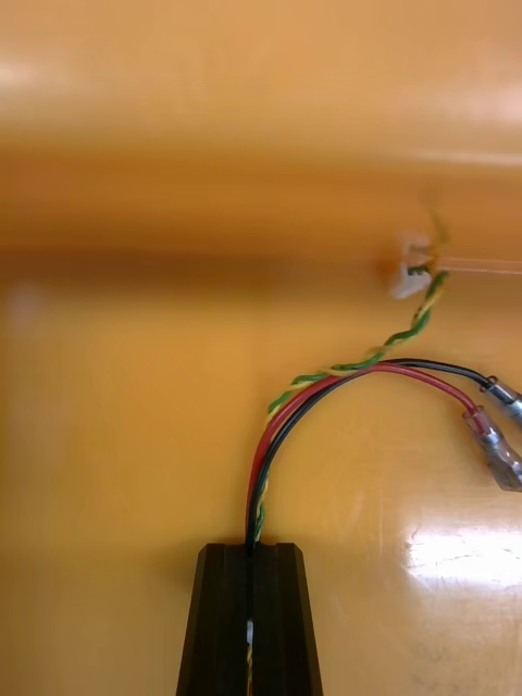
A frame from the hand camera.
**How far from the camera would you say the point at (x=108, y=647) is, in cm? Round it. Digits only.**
10

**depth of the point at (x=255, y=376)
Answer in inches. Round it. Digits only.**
4

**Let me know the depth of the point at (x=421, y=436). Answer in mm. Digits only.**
99

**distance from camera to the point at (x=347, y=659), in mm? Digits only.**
108

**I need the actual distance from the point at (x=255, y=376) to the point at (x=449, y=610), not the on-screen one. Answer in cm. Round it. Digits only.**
8

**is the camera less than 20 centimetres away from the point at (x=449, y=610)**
yep

